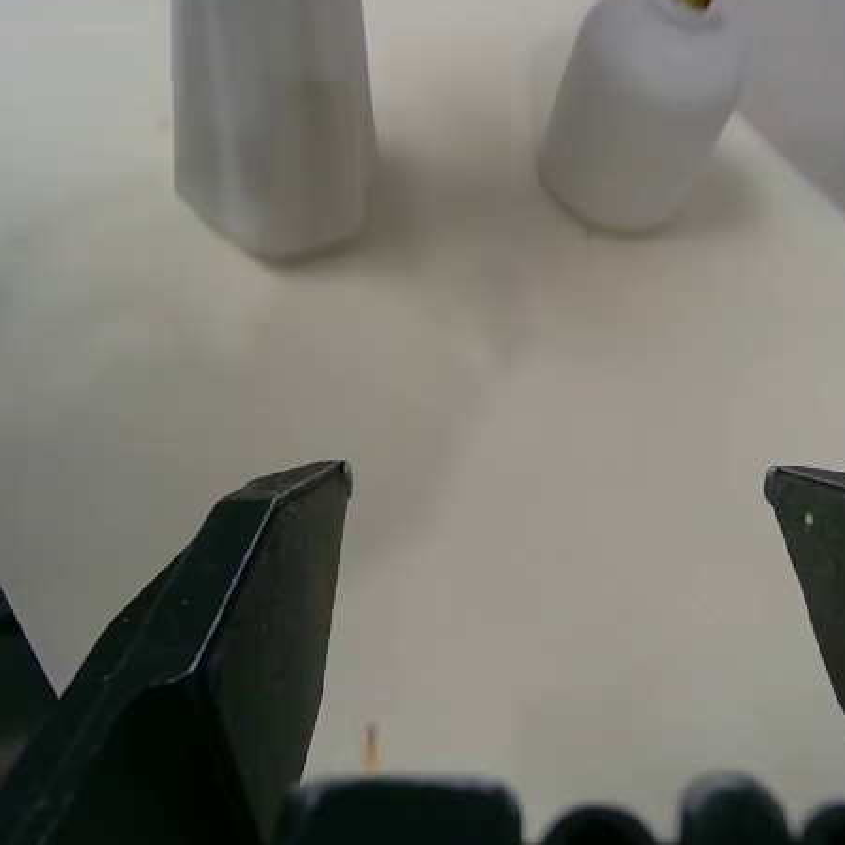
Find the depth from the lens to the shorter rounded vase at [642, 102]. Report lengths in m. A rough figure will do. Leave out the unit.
0.29
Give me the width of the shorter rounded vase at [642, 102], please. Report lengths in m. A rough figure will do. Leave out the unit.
0.07
